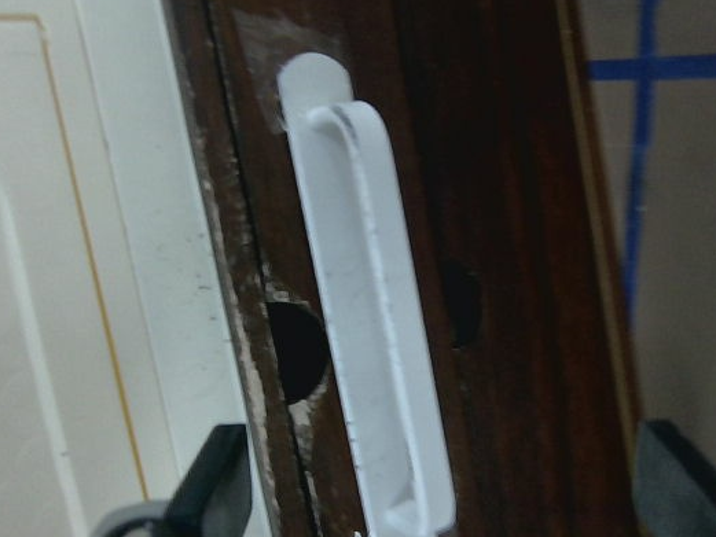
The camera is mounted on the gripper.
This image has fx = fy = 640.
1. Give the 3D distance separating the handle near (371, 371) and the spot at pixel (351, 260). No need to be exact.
Taking depth into account, the handle near (371, 371) and the spot at pixel (351, 260) are 4 centimetres apart.
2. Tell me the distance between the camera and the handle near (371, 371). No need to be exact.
The handle near (371, 371) appears at a camera distance of 25 centimetres.
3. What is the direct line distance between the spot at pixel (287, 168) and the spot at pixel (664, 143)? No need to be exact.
The 3D distance between the spot at pixel (287, 168) and the spot at pixel (664, 143) comes to 18 centimetres.
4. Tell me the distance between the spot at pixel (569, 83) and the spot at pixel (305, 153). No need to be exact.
Measured in 3D, the distance from the spot at pixel (569, 83) to the spot at pixel (305, 153) is 15 centimetres.
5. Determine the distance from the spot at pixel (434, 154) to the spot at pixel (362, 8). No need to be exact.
The spot at pixel (434, 154) and the spot at pixel (362, 8) sit about 7 centimetres from each other.
